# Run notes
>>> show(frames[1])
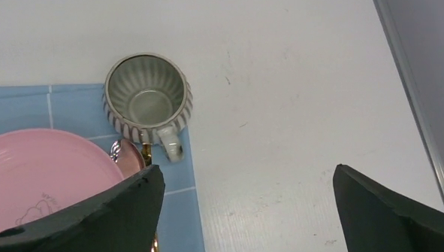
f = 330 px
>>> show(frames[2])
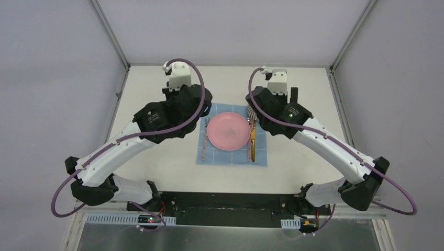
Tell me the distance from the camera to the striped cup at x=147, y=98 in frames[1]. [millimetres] 430 millimetres.
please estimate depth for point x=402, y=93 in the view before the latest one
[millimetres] 504 millimetres.
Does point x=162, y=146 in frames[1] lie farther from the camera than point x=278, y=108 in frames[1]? No.
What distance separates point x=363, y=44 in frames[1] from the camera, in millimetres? Point x=363, y=44 in frames[1] sits about 518 millimetres away.
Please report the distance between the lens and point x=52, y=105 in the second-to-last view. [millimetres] The camera is 415 millimetres from point x=52, y=105 in the second-to-last view.
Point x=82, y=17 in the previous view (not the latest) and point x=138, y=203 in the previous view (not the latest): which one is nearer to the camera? Looks like point x=138, y=203 in the previous view (not the latest).
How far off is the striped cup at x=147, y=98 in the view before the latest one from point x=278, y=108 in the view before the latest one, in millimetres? Just about 181 millimetres.
